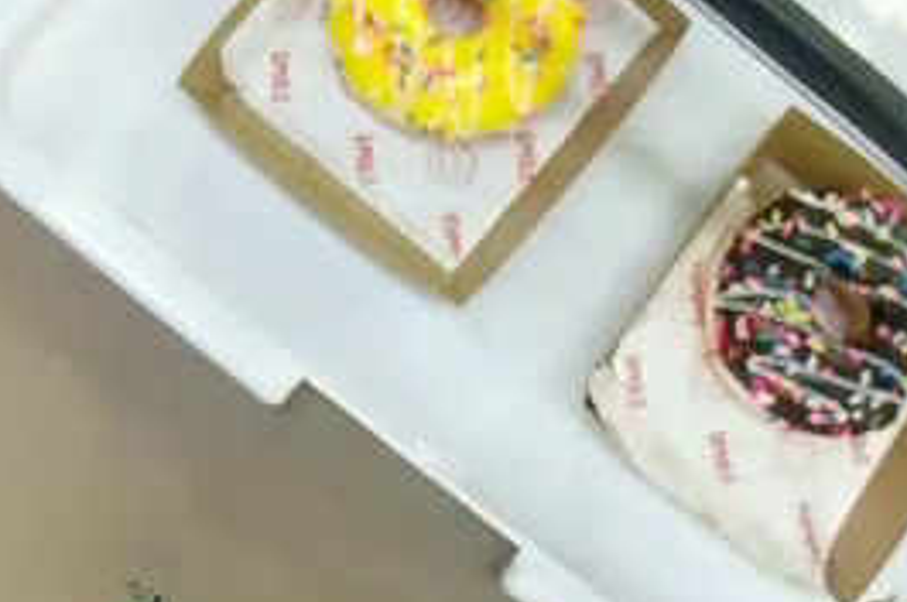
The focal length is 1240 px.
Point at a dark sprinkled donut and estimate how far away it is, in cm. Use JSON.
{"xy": [833, 299], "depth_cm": 44.9}
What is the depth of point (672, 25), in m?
0.456
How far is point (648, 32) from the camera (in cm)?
46.3
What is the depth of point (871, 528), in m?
0.455
